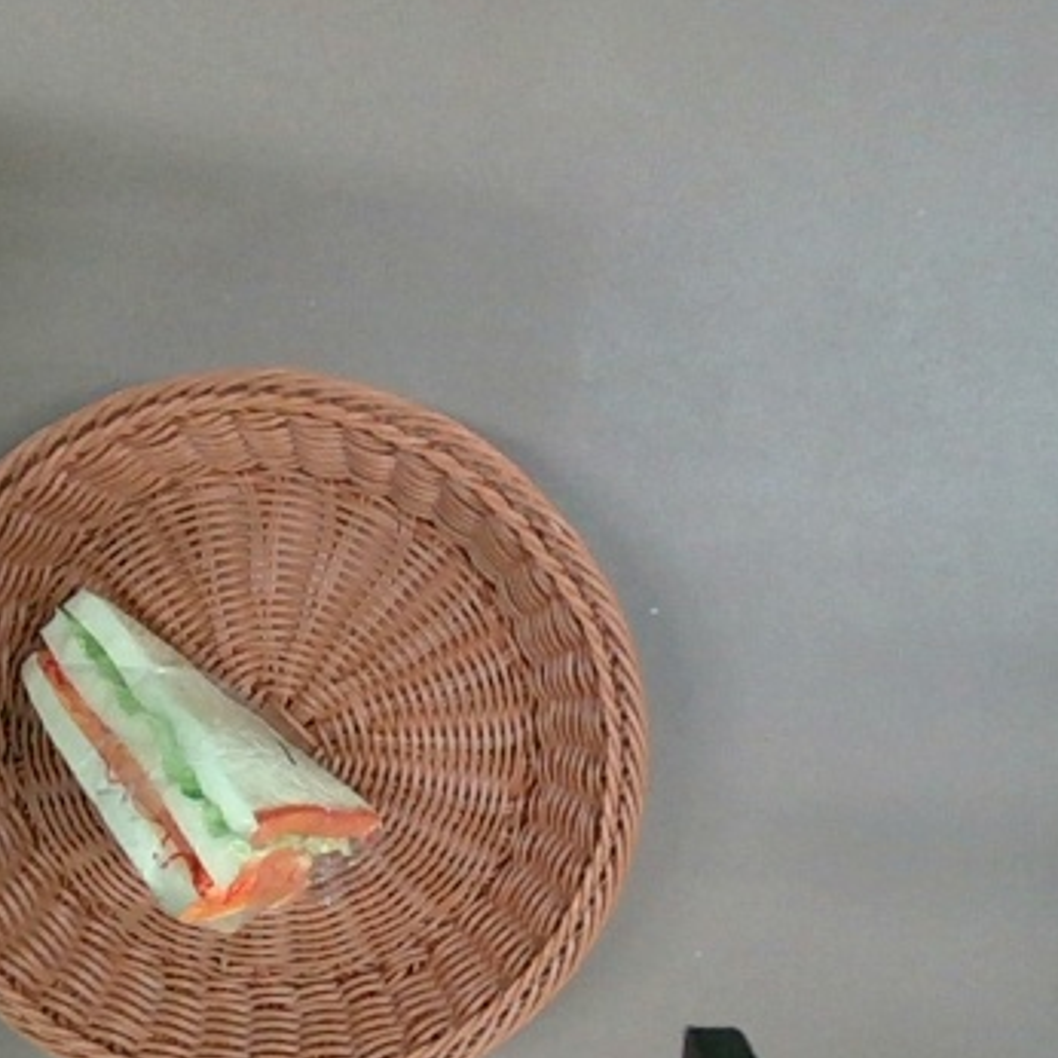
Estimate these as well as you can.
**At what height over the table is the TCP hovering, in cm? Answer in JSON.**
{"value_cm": 33.9}

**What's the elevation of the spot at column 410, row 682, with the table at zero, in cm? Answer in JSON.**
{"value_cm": 1.7}

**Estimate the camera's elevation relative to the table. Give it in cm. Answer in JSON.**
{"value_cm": 49.0}

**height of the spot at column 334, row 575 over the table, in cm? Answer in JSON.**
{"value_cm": 1.7}

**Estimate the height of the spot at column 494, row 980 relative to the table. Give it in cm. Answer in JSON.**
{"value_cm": 4.6}

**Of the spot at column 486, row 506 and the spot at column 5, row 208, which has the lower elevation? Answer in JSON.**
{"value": "spot at column 5, row 208"}

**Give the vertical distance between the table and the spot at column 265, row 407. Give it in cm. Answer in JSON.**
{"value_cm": 5.5}

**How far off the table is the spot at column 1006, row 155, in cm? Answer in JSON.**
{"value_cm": 0.0}

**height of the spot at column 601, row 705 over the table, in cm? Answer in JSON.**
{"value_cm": 5.3}

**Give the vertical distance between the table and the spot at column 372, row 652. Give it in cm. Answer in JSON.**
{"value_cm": 1.8}

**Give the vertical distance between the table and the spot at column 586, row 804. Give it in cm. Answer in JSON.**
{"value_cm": 4.2}

